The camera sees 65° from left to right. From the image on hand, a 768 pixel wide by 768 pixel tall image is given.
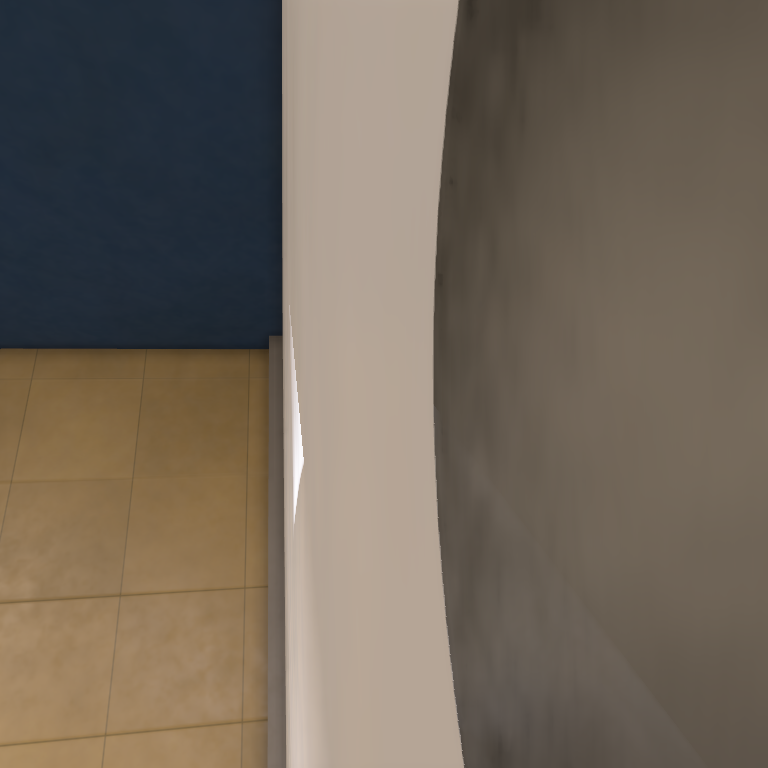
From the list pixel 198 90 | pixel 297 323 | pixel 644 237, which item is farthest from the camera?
pixel 198 90

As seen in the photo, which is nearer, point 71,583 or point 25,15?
point 25,15

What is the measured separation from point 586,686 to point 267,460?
1.619 meters

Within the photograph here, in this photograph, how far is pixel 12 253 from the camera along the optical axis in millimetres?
1383

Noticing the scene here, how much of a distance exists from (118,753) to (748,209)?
5.411 ft

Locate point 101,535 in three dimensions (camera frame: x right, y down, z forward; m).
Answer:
(-0.722, 0.387, 1.547)

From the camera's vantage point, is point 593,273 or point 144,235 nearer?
point 593,273

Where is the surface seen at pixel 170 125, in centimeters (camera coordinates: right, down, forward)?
(-39.2, -47.5, 111.1)

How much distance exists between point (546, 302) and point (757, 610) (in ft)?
0.277

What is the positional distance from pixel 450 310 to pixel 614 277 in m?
0.117

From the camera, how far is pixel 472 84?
20.6cm

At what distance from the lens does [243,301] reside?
1.625 meters

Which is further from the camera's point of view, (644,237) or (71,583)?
(71,583)

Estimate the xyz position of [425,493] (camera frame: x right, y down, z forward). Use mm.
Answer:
(1, 4, 21)

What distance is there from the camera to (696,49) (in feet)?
0.313

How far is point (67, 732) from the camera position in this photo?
53.14 inches

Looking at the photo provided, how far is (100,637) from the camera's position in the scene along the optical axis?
1.443 m

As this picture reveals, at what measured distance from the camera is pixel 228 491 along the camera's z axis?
1.645m

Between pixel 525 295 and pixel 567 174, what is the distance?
34 mm

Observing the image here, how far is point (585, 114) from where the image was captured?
0.427ft

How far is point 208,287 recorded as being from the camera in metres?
1.557

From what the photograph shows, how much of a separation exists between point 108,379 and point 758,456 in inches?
73.18

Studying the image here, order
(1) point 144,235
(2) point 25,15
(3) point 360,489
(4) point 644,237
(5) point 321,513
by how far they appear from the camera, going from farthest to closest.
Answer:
(1) point 144,235
(2) point 25,15
(4) point 644,237
(5) point 321,513
(3) point 360,489
